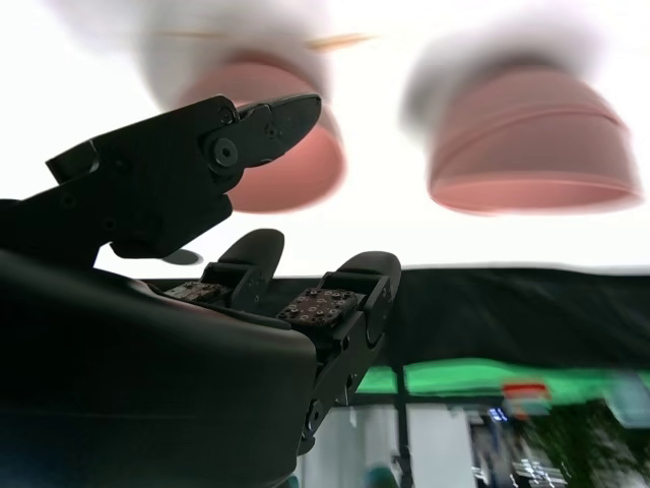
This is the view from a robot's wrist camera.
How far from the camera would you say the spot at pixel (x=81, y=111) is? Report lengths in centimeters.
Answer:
Its depth is about 28.3 centimeters.
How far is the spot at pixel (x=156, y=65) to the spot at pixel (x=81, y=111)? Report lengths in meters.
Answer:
Best guess: 0.078 meters.
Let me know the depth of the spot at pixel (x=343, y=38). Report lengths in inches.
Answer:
Depth: 9.4 inches.
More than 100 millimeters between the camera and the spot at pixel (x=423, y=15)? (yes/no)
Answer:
Yes
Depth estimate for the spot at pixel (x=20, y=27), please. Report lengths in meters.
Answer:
Close to 0.224 meters.
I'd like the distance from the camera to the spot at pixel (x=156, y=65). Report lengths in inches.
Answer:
Maybe 9.9 inches.
